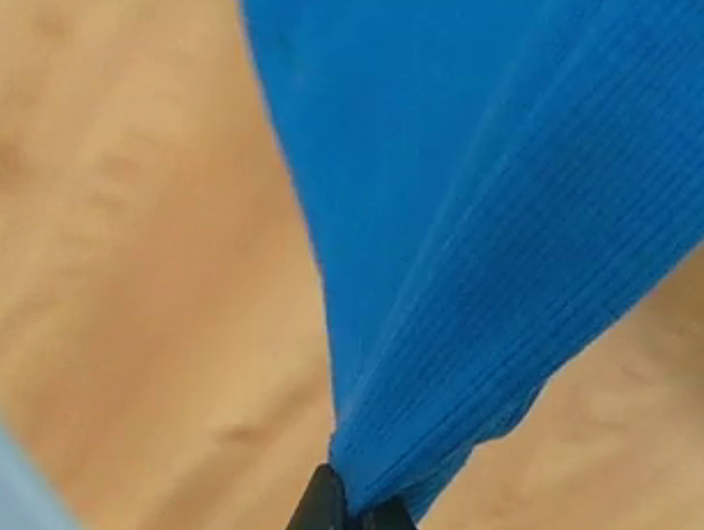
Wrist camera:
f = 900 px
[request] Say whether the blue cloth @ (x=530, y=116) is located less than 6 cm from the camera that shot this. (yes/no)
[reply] No.
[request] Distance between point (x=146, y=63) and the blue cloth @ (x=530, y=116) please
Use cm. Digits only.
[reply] 26.1
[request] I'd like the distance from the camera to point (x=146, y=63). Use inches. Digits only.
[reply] 14.6
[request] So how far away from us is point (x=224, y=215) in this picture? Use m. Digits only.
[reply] 0.359
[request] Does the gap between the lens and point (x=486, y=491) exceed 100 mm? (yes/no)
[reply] Yes.
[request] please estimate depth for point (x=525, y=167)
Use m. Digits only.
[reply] 0.137
